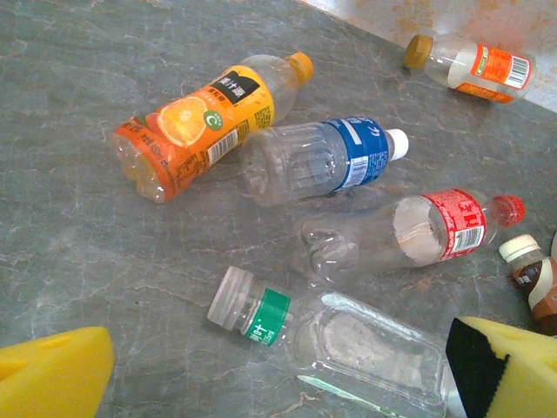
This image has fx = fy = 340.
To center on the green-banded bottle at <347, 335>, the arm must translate right.
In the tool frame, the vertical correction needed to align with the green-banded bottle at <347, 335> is 0.095 m down.
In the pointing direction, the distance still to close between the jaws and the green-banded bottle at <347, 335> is 0.093 m.
